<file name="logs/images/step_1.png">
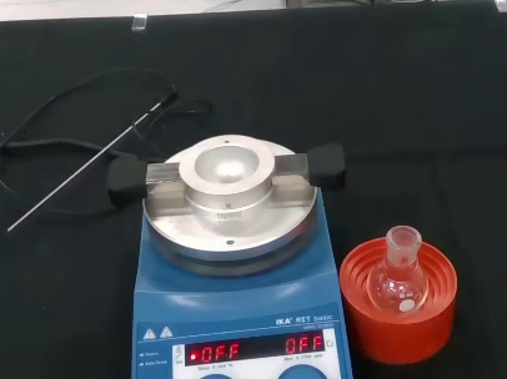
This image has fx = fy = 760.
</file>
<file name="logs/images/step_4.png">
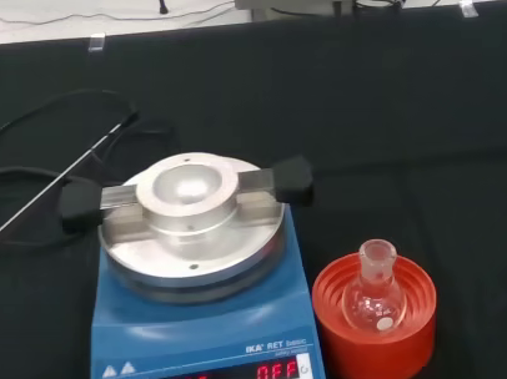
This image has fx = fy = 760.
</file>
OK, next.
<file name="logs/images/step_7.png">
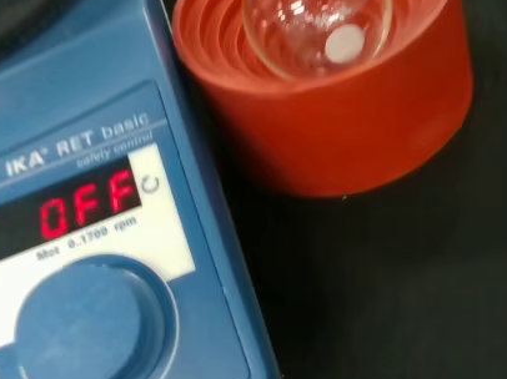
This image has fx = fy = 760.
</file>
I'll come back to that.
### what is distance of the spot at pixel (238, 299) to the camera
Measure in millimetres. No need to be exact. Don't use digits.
One hundred ninety millimetres.

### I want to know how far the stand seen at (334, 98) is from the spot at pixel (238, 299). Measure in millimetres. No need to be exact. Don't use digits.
Sixty-five millimetres.

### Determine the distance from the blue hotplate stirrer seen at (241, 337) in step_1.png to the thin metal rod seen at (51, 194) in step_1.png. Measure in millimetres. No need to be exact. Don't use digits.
Three hundred nine millimetres.

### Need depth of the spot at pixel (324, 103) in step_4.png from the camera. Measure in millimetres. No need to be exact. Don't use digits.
Eight hundred sixty-eight millimetres.

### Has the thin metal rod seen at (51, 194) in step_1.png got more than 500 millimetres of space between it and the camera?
Yep.

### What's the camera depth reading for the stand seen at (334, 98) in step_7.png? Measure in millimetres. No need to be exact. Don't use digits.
Two hundred sixteen millimetres.

